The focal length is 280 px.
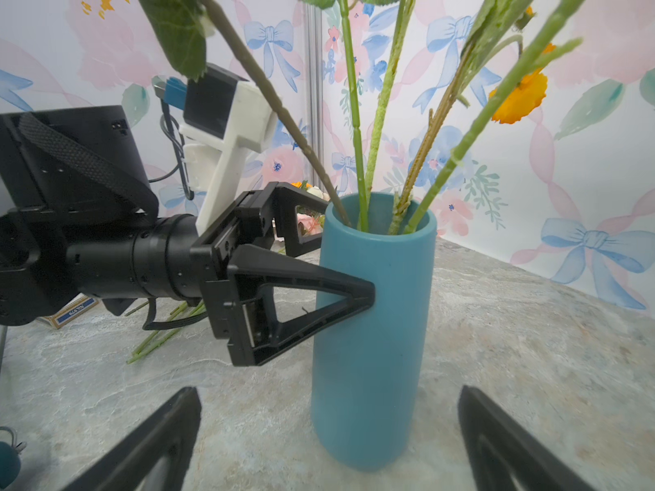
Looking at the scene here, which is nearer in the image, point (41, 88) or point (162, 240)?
point (162, 240)

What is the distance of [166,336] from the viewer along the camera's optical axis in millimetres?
377

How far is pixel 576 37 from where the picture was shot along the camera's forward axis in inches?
15.76

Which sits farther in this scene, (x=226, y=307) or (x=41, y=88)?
(x=41, y=88)

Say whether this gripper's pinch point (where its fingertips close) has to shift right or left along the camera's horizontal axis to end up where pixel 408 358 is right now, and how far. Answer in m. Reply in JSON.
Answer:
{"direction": "right", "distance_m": 0.057}

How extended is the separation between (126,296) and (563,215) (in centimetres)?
61.7

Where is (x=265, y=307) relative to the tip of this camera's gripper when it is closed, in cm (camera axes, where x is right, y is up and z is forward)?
(-3.4, 1.8, 6.0)

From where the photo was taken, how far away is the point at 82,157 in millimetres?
156

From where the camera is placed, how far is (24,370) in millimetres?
337

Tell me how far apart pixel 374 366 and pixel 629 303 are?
1.692 feet

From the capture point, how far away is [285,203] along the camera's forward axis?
23.6 cm

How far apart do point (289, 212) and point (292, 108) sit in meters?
0.66

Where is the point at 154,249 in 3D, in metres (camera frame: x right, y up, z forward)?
(-0.114, -0.002, 0.182)

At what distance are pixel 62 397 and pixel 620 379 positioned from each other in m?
0.64

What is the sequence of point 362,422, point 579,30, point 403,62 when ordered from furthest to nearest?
point 403,62, point 579,30, point 362,422

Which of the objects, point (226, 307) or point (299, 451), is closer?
point (226, 307)

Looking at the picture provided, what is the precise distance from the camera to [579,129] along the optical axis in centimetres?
42.6

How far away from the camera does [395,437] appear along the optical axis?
22.9 cm

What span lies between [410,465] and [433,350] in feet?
0.45

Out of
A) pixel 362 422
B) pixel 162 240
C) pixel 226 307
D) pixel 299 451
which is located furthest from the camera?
pixel 299 451

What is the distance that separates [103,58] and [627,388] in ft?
2.96

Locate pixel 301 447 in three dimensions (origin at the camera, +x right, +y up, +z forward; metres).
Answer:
(-0.025, -0.180, 0.263)

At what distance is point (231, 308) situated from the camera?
5.68 inches

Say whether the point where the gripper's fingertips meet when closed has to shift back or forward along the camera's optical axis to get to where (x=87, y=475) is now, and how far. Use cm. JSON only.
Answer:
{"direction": "back", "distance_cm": 2.7}

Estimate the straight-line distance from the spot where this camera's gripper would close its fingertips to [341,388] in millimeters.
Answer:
121

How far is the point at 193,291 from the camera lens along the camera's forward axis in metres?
0.19

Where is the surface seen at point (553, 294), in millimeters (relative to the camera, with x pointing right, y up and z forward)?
(370, -76, 448)
